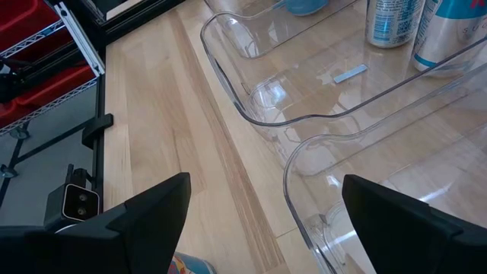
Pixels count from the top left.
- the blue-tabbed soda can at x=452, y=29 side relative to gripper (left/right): Right.
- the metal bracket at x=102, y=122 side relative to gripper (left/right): Left.
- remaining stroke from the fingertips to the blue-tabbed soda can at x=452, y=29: 12.7 cm.
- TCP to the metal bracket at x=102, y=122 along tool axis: 27.7 cm.
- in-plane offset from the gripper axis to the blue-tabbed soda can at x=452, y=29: Right by 16.2 cm, up by 6.9 cm.
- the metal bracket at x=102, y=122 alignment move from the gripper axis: Left by 23.9 cm, down by 6.0 cm.
